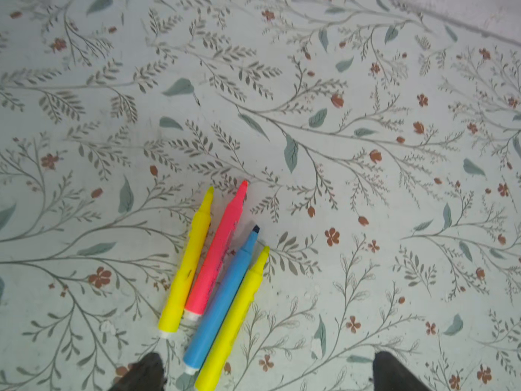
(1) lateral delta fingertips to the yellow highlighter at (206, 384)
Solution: 4.8 cm to the left
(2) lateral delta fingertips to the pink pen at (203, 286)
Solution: 5.4 cm to the left
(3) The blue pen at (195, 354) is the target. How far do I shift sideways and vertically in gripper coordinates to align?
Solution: 5.6 cm to the left, then 8.6 cm down
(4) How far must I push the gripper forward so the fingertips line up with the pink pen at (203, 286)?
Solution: 10.3 cm
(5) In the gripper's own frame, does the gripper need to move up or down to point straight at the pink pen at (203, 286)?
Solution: down
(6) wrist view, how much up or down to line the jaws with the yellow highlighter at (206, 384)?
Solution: 10.2 cm down
